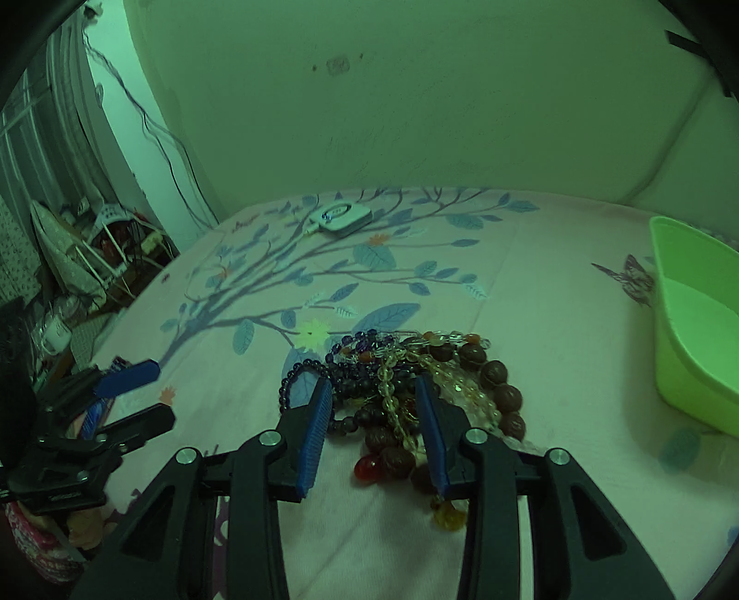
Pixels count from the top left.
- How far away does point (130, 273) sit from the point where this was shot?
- 56.8 cm
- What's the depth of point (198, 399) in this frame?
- 21.0 cm
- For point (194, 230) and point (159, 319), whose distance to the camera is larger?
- point (194, 230)
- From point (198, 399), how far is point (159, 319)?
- 23.0 cm
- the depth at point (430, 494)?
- 11.8 cm
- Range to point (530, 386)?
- 14.3 cm
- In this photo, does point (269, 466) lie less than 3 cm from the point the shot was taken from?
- no
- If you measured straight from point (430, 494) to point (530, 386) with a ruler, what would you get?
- 8.3 cm
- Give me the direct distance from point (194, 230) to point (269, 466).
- 81.6 cm
